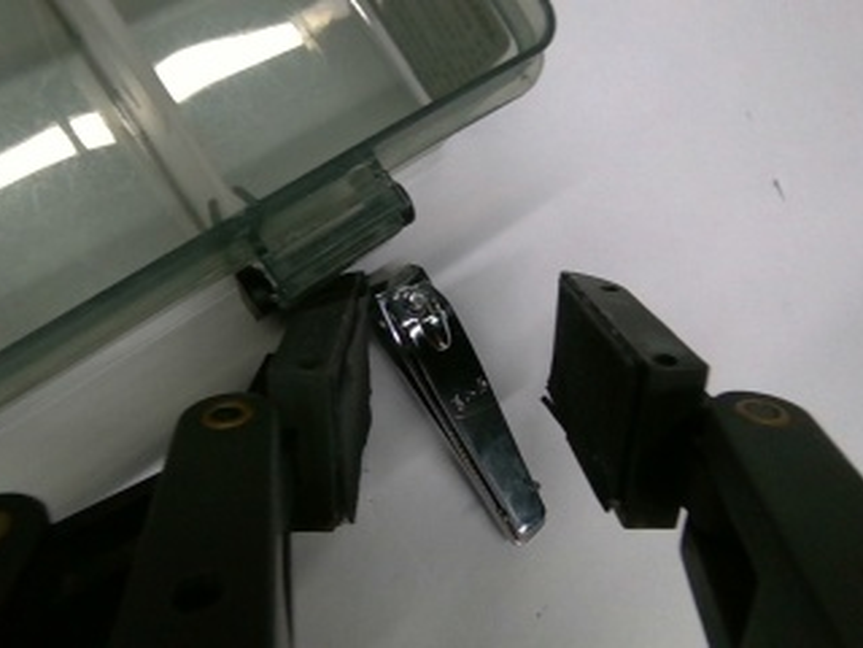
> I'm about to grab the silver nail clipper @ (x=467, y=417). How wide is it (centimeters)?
My estimate is 1.2 cm.
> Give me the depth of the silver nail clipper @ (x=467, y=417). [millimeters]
Estimated at 109 mm.
